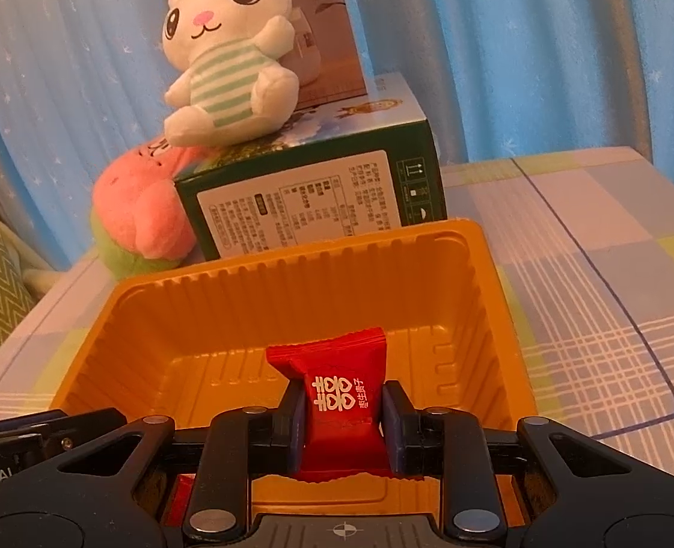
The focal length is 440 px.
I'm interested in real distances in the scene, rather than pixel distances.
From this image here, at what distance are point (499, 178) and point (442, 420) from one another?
453mm

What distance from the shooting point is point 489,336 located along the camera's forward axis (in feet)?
0.69

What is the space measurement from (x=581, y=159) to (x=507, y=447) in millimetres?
514

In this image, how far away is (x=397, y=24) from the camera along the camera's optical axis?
49.2 cm

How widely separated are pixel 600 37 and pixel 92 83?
0.93 metres

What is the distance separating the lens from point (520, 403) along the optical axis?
0.561 ft

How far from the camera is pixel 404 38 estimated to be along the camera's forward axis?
1.644 ft

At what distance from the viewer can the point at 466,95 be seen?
59.0cm

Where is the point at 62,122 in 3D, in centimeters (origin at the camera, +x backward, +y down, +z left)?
(-90.8, -37.2, 66.8)

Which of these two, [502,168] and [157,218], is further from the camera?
[502,168]

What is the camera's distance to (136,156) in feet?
1.52

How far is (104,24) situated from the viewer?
0.65 metres

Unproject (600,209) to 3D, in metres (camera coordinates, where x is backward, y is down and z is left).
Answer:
(-0.386, -0.064, -0.258)

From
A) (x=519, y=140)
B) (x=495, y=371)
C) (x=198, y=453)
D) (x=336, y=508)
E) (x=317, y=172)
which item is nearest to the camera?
(x=198, y=453)

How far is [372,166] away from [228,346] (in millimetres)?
172

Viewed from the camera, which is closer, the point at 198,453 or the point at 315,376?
the point at 198,453

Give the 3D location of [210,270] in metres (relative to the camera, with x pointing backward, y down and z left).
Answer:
(-0.309, -0.003, 0.089)

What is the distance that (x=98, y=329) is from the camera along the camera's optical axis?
0.955 feet

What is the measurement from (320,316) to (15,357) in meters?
0.39

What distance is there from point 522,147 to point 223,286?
520mm

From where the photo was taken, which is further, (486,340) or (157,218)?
(157,218)

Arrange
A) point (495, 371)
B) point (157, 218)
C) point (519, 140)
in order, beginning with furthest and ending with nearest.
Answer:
point (519, 140) > point (157, 218) > point (495, 371)

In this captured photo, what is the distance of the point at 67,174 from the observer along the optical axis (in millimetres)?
1016
